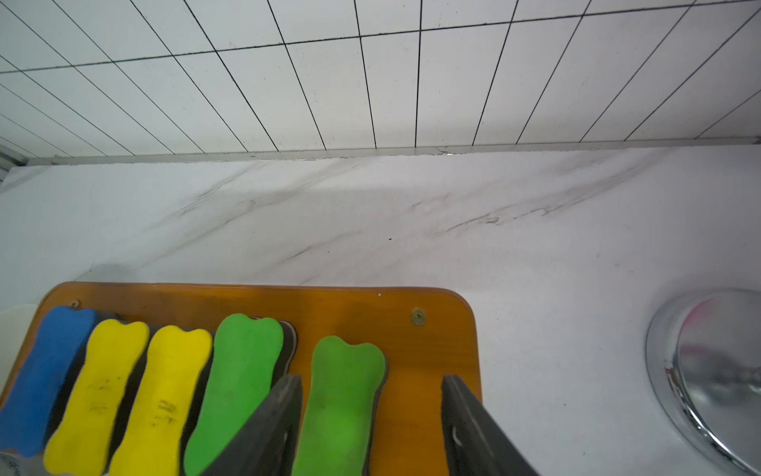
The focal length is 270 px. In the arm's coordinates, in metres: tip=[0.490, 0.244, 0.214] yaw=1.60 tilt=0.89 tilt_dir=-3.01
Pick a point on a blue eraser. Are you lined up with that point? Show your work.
Blue eraser: at (67, 326)
Spot straight below the gripper: (383, 382)
Gap right in the picture ~ -0.191 m
Gap up in the picture ~ 0.026 m
Picture right, in the arm's axes = (cos(yaw), sin(yaw)) = (cos(1.60), sin(1.60)) = (-0.029, 1.000)
Picture up, in the arm's axes = (-sin(yaw), cos(yaw)) = (-1.000, -0.029)
Move = gap right * picture right + gap up * picture up = -0.191 * (-0.029, 1.000) + 0.026 * (-1.000, -0.029) = (-0.020, -0.192) m
Goal = tip + move = (0.490, 0.244) + (-0.020, -0.192) = (0.470, 0.052) m
Length of the move = sqrt((-0.020)**2 + (-0.192)**2) = 0.193 m
Lined up (within 0.02 m)? 0.193 >= 0.02, so no
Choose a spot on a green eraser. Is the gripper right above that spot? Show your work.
Green eraser: at (255, 344)
Spot straight below the gripper: (383, 382)
Gap right in the picture ~ -0.067 m
Gap up in the picture ~ 0.017 m
Picture right, in the arm's axes = (cos(yaw), sin(yaw)) = (cos(1.60), sin(1.60)) = (-0.029, 1.000)
Picture up, in the arm's axes = (-sin(yaw), cos(yaw)) = (-1.000, -0.029)
Move = gap right * picture right + gap up * picture up = -0.067 * (-0.029, 1.000) + 0.017 * (-1.000, -0.029) = (-0.015, -0.067) m
Goal = tip + move = (0.490, 0.244) + (-0.015, -0.067) = (0.475, 0.177) m
Length of the move = sqrt((-0.015)**2 + (-0.067)**2) = 0.069 m
Lined up (within 0.02 m)? 0.069 >= 0.02, so no
